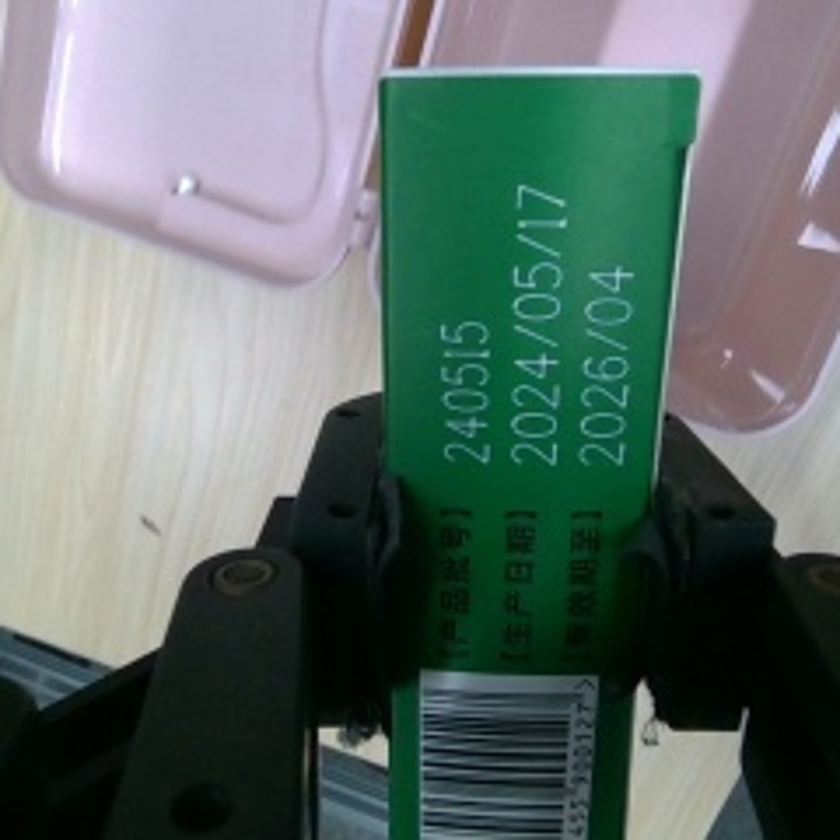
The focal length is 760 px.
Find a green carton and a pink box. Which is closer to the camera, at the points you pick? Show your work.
Green carton: at (533, 404), depth ~ 7.9 cm
Pink box: at (810, 225), depth ~ 35.4 cm
Depths: 7.9 < 35.4
Answer: green carton
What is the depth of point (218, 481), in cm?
44.2
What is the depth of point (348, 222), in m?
0.264
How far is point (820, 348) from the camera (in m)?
0.364
